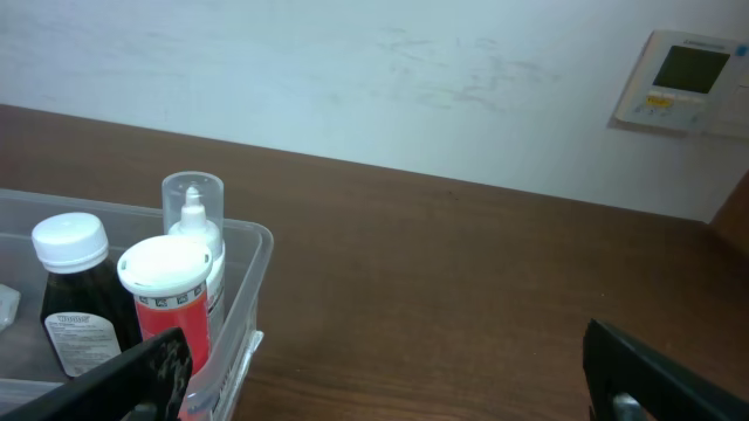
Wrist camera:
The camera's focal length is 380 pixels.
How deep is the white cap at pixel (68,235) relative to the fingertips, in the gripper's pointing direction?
9.5 centimeters
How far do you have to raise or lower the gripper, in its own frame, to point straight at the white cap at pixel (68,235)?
Down: 2.0 centimeters
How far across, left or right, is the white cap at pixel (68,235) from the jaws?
Left: 15.4 centimeters
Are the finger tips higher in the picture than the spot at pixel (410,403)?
Yes
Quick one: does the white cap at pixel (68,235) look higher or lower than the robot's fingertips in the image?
Higher
